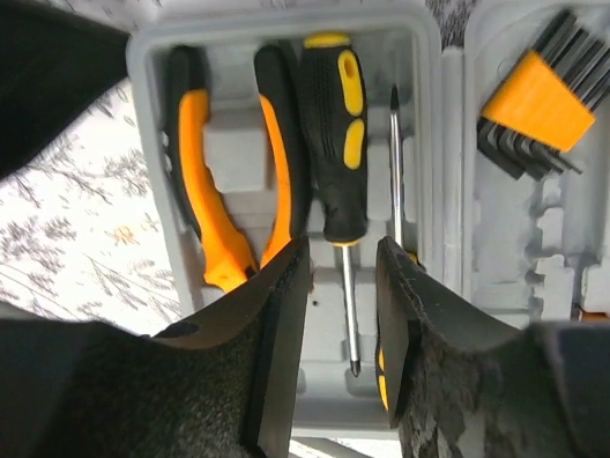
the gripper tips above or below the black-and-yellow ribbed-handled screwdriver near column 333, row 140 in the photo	below
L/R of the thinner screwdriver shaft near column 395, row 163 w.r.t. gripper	right
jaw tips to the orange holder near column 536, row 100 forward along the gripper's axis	5.4 cm
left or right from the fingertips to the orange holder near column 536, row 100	right
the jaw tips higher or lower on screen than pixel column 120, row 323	higher
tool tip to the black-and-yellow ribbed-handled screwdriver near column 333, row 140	4.3 cm
